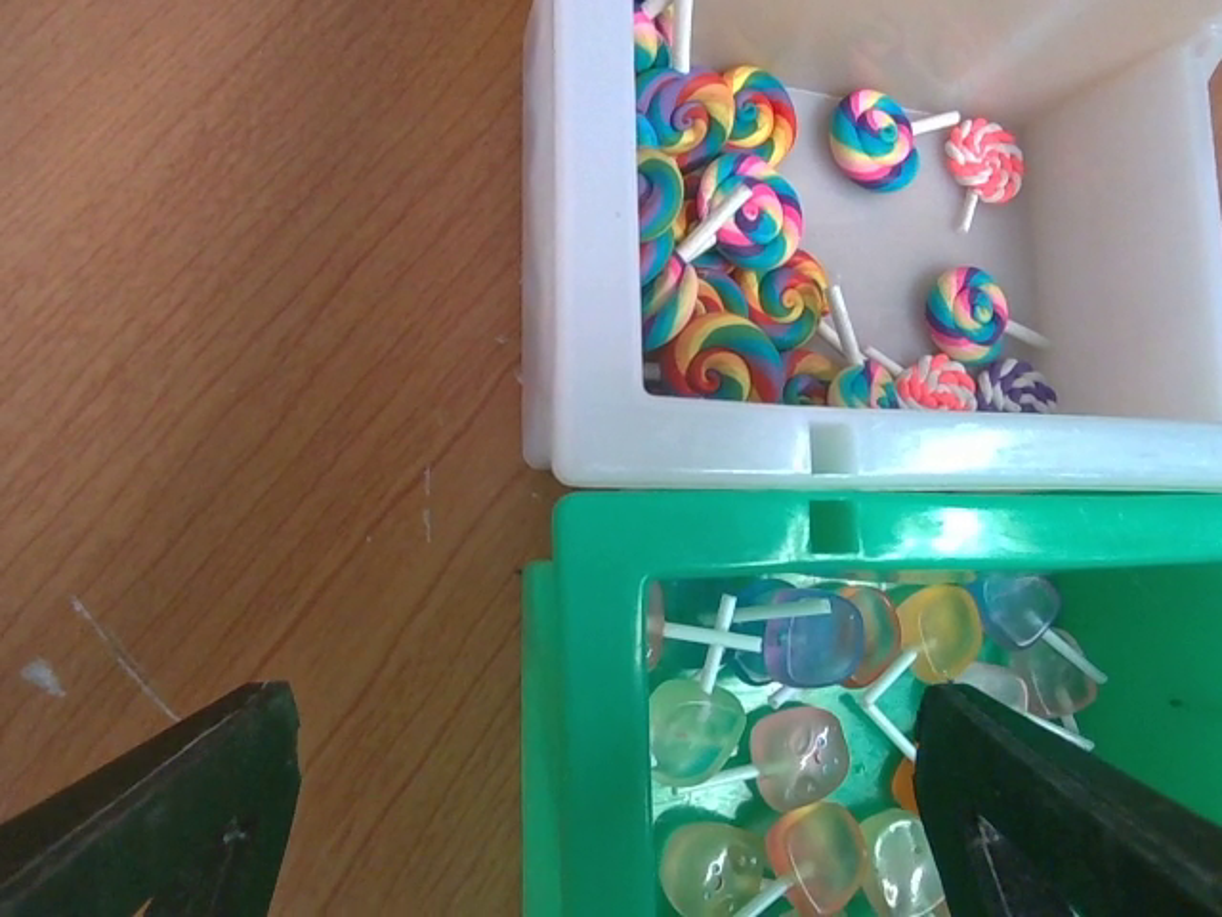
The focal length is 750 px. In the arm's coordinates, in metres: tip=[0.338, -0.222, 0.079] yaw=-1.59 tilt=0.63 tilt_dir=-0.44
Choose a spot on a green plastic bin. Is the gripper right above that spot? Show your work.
Green plastic bin: pixel (1135, 562)
Where the gripper would land: (609, 731)
Offset right in the image ≈ 0.079 m
Offset up in the image ≈ 0.022 m
Image right, in the arm's axes = (cos(yaw), sin(yaw)) = (cos(-1.59), sin(-1.59)) = (-0.019, -1.000)
Image up, in the arm's axes = (-sin(yaw), cos(yaw)) = (1.000, -0.019)
Move = offset right × image right + offset up × image up = 0.079 × (-0.019, -1.000) + 0.022 × (1.000, -0.019) = (0.020, -0.079) m
New position = tip + move = (0.338, -0.222) + (0.020, -0.079) = (0.358, -0.301) m
Length of the move = √(0.020² + (-0.079)²) = 0.081 m
Lined up (within 0.02 m)? 0.081 ≥ 0.02, so no
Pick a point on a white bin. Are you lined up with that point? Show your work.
White bin: pixel (1104, 253)
Where the gripper would land: (609, 731)
Offset right in the image ≈ 0.145 m
Offset up in the image ≈ 0.100 m
Image right, in the arm's axes = (cos(yaw), sin(yaw)) = (cos(-1.59), sin(-1.59)) = (-0.019, -1.000)
Image up, in the arm's axes = (-sin(yaw), cos(yaw)) = (1.000, -0.019)
Move = offset right × image right + offset up × image up = 0.145 × (-0.019, -1.000) + 0.100 × (1.000, -0.019) = (0.097, -0.147) m
New position = tip + move = (0.338, -0.222) + (0.097, -0.147) = (0.435, -0.369) m
Length of the move = √(0.097² + (-0.147)²) = 0.176 m
Lined up (within 0.02 m)? 0.176 ≥ 0.02, so no
